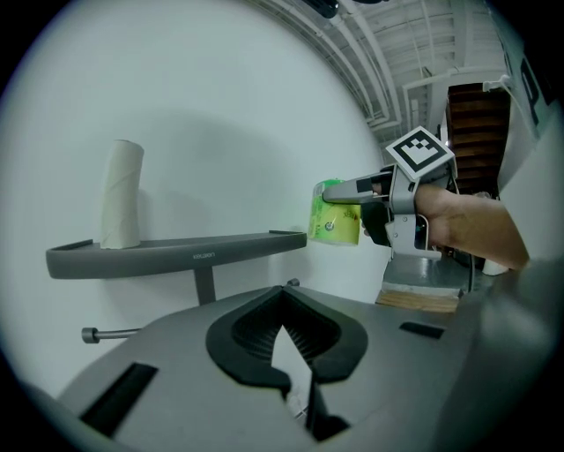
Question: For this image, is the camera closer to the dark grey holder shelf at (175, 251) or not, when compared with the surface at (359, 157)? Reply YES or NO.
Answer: YES

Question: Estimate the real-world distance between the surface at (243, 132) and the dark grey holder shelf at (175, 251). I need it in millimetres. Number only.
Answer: 240

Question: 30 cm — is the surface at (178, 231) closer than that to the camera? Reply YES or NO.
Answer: YES

